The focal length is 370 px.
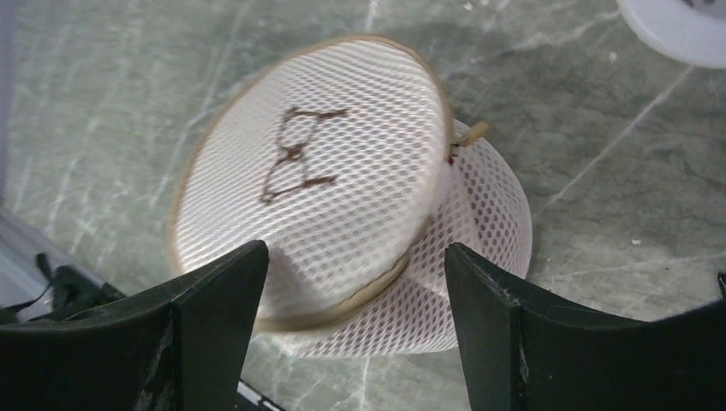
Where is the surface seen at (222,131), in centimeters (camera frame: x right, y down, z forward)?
(-8.8, -4.3, 22.0)

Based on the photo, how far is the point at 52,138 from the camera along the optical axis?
463 millimetres

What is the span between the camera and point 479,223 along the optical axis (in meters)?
0.18

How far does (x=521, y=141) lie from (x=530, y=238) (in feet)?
0.20

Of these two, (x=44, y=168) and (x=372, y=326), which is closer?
(x=372, y=326)

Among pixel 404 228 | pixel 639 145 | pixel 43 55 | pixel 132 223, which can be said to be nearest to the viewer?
pixel 404 228

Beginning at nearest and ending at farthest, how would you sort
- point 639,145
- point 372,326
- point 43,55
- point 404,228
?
point 404,228
point 372,326
point 639,145
point 43,55

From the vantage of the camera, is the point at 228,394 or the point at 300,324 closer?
the point at 228,394

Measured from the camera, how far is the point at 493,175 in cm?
19.7

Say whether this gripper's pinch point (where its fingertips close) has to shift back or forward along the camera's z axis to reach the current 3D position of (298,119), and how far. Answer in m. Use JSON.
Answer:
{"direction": "forward", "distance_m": 0.037}

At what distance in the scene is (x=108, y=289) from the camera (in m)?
0.44

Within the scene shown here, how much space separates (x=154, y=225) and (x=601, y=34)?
0.42 metres

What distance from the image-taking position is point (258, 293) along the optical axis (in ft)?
0.46

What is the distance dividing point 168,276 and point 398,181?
344 mm

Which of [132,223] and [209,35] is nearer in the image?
[209,35]

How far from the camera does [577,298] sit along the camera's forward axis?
230 mm

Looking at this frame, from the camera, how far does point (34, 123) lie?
0.48 meters

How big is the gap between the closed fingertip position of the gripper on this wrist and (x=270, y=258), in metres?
0.04

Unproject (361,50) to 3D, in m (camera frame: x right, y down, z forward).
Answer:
(-0.004, -0.082, 0.199)

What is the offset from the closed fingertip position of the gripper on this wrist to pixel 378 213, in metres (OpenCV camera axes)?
(0.009, -0.015, -0.006)

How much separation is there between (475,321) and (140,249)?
16.32 inches

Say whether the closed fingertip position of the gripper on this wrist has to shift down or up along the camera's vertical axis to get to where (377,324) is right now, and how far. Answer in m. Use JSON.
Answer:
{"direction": "down", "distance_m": 0.032}

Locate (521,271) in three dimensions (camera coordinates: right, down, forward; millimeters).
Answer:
(90, 40, 219)

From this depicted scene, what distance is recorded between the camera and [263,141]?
192mm

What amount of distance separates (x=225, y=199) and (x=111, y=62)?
0.34 meters

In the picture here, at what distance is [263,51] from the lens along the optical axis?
12.41 inches

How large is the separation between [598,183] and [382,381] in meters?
0.21
